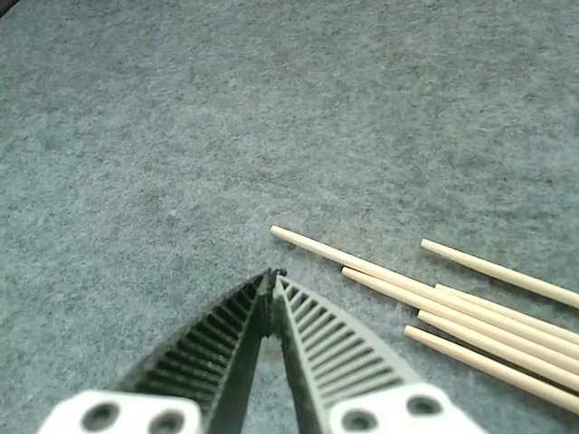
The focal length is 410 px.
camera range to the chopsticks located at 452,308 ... 7.2 in
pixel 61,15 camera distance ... 14.0 in
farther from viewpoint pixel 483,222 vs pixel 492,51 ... Pixel 492,51
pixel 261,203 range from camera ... 8.8 in
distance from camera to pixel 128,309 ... 8.0 in
